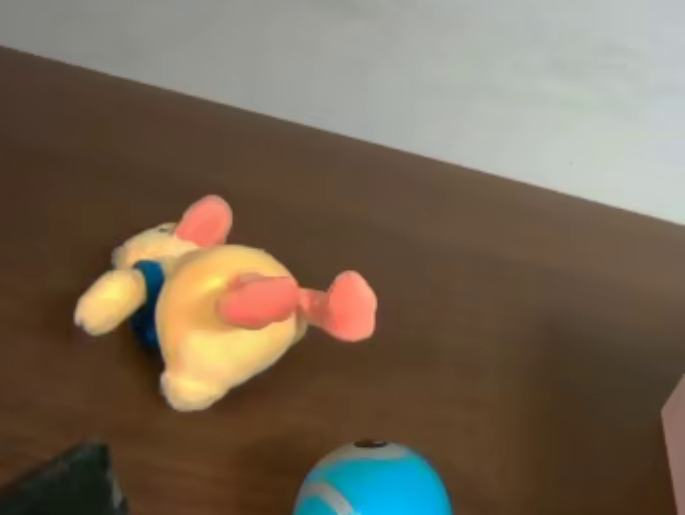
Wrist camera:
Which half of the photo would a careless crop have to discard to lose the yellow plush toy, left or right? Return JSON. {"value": "left"}
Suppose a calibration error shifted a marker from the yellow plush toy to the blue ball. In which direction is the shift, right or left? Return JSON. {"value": "right"}
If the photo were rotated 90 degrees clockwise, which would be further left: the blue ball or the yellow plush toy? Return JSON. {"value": "the blue ball"}
